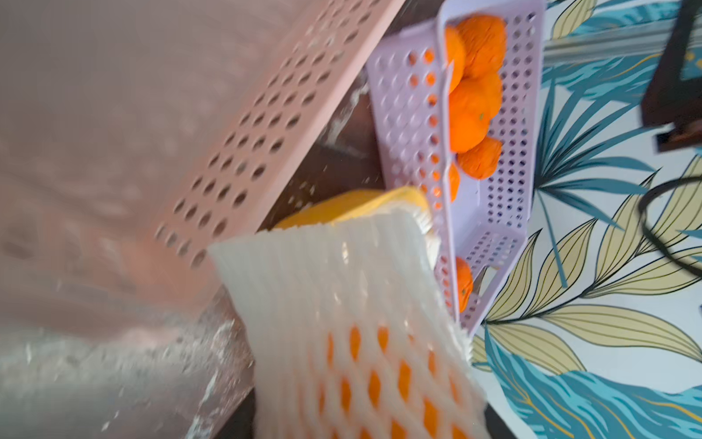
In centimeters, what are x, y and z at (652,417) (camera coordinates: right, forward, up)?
(49.0, 46.0, -30.2)

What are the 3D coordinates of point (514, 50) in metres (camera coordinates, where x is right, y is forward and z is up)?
(0.216, 0.386, 0.207)

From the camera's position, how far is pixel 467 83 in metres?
0.323

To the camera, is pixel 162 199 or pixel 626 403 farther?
pixel 626 403

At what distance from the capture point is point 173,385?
0.655 feet

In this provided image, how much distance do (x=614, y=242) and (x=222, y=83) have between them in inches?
26.16

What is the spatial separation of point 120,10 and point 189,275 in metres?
0.125

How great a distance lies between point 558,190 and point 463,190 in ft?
0.929

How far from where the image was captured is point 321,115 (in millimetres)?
142

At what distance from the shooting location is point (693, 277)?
0.453 m

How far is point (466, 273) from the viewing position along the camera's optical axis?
0.365m

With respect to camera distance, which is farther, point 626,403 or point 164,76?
point 626,403

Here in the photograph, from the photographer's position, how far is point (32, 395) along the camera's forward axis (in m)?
0.152

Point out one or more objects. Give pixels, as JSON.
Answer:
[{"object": "netted orange", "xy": [364, 373]}]

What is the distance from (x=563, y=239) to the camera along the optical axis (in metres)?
0.577

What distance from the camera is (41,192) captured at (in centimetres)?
14.1

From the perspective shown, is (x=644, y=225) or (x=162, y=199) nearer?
(x=162, y=199)

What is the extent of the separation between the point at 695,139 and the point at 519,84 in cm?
25.6
